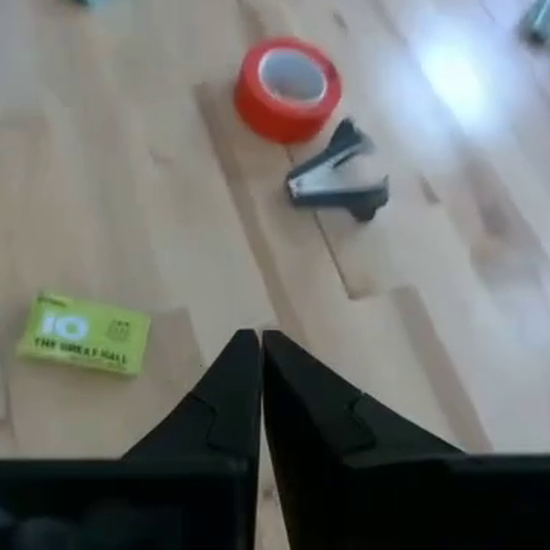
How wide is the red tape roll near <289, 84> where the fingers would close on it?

5.7 cm.

